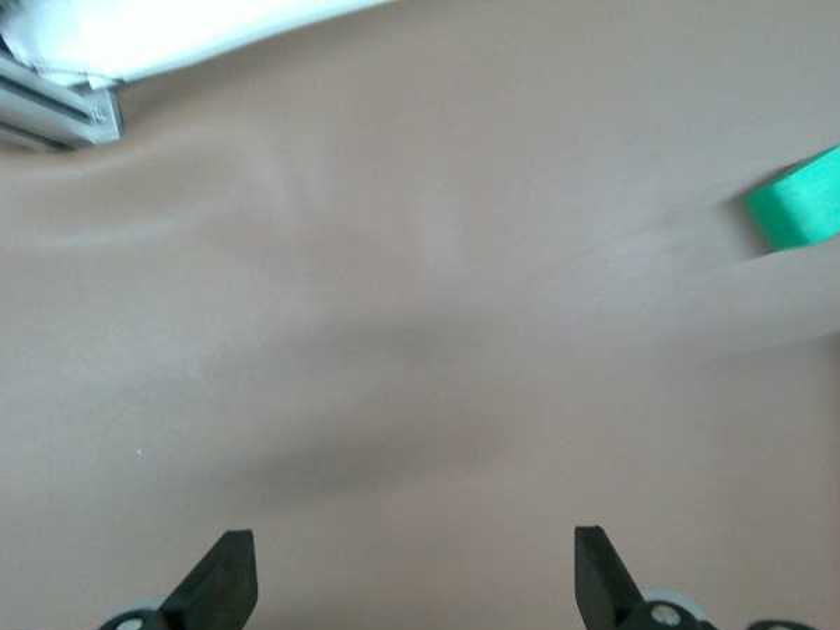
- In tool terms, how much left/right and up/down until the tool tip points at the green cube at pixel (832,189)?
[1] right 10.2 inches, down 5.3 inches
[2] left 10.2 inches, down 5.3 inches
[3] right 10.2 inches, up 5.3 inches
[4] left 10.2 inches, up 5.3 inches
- 3
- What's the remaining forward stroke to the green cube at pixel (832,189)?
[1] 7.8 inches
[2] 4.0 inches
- 1
